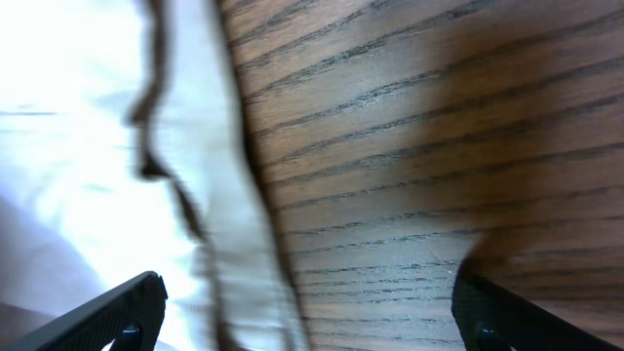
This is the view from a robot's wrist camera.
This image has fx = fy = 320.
- Are my finger tips less than 70 mm off from the beige cloth at 85,214?
- no
